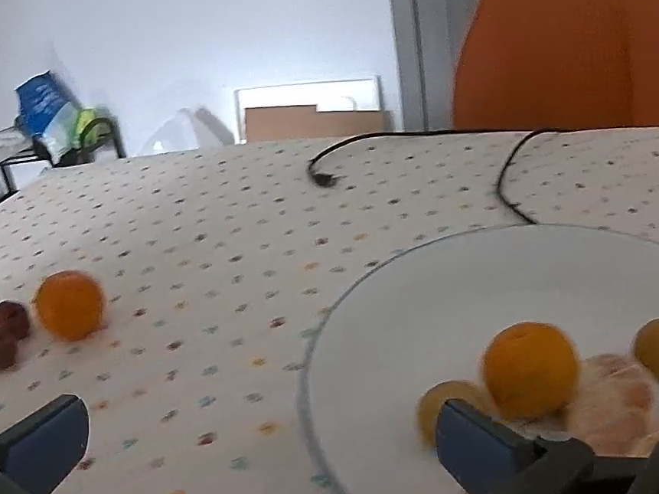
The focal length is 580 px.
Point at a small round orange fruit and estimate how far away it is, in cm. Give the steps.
Position in the image: (70, 303)
Edges: (55, 274), (86, 337)
Size in pixels = sqrt((86 - 55)^2 + (337 - 274)^2) = 70 px
Physical size: about 4.1 cm
Depth = focal length * physical size / size in pixels = 580 * 4.1 / 70 = 34.0 cm
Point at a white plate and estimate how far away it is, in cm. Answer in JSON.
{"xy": [419, 325], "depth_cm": 24.9}
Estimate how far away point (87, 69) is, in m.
1.880
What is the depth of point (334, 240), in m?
0.370
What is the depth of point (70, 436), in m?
0.114
